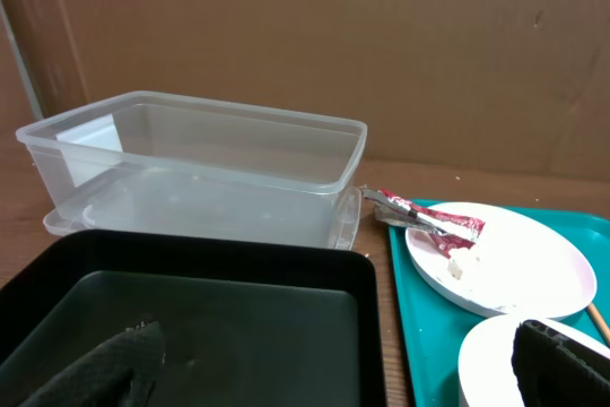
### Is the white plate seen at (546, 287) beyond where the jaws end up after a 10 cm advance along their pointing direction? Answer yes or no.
yes

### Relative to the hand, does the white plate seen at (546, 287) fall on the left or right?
right

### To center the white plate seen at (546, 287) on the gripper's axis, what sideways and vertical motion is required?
right: 20.1 cm, down: 15.7 cm

